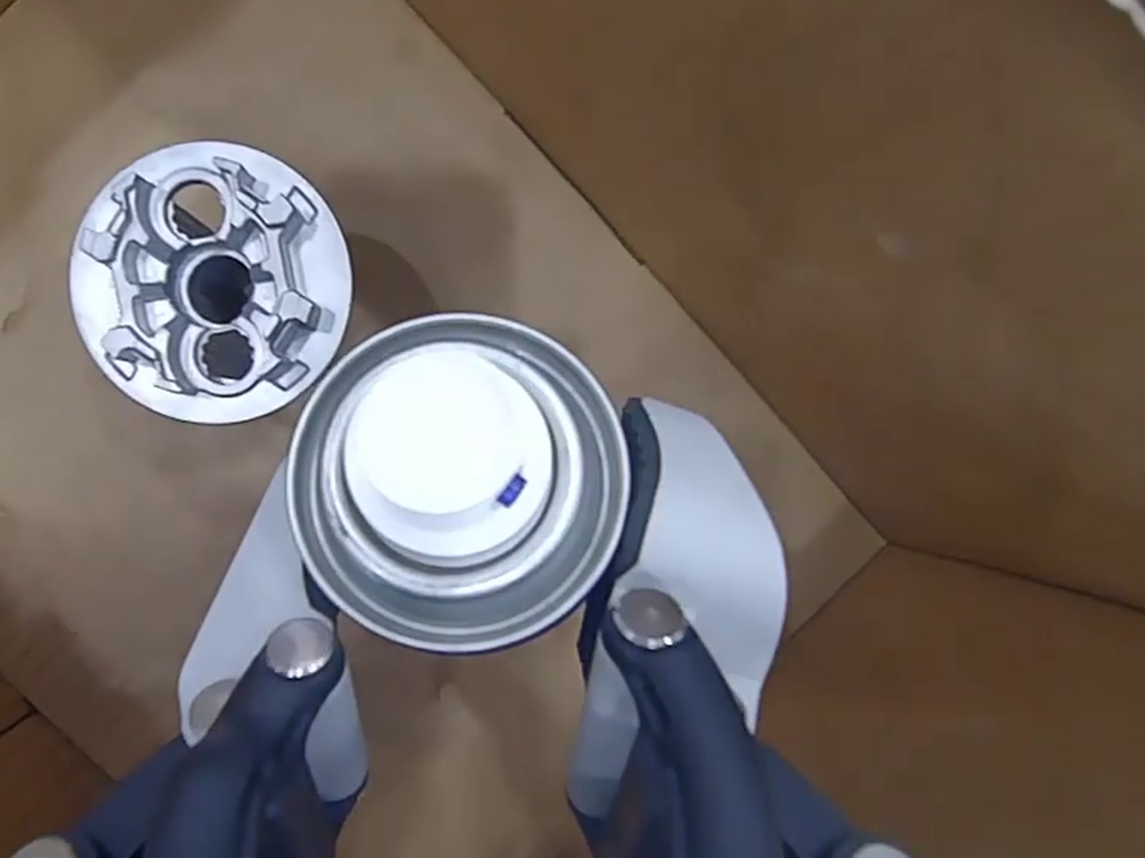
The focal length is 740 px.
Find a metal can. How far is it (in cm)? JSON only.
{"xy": [461, 453], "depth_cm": 9.0}
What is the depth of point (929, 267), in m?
0.120
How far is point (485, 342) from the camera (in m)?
0.096
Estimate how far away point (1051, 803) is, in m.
0.129
